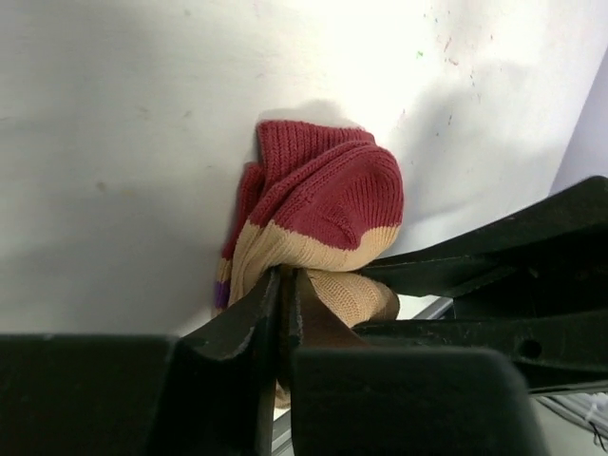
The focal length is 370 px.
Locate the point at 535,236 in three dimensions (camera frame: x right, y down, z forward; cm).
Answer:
(9.8, 0.2, 15.5)

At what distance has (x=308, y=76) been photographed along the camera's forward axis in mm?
149

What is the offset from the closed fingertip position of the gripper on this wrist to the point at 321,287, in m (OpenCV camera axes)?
(0.014, 0.006, 0.006)

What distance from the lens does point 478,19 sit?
23.2cm

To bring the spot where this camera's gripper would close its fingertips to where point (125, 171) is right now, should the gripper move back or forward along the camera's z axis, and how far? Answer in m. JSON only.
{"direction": "back", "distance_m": 0.037}

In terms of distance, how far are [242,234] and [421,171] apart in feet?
0.504

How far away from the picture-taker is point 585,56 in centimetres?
45.9

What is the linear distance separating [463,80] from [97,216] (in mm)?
237

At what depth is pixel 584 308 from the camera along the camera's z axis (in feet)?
0.495

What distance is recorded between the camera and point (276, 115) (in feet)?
0.476

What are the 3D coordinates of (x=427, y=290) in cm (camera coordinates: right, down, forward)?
(6.7, 3.2, 20.1)

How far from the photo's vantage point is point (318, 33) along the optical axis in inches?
5.71

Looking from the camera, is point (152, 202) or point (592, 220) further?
point (592, 220)

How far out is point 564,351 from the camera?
133mm

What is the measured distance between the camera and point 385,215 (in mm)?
170

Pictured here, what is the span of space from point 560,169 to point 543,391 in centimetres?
59.4

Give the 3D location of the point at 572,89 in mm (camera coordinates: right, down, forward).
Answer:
(347, -181, 473)

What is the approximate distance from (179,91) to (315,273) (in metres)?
0.086

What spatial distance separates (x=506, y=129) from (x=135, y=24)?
343 millimetres

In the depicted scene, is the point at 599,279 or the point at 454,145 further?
the point at 454,145

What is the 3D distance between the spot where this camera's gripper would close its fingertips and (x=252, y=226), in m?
0.024

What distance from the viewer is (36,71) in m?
0.088

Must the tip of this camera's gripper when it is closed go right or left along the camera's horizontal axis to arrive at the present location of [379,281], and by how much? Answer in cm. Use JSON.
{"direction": "right", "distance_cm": 4.5}

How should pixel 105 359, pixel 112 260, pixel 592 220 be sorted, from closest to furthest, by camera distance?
pixel 105 359 < pixel 112 260 < pixel 592 220

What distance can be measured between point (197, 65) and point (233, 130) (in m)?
0.025

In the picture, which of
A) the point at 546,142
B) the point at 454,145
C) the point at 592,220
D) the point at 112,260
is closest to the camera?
the point at 112,260

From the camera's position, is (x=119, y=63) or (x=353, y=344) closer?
(x=353, y=344)
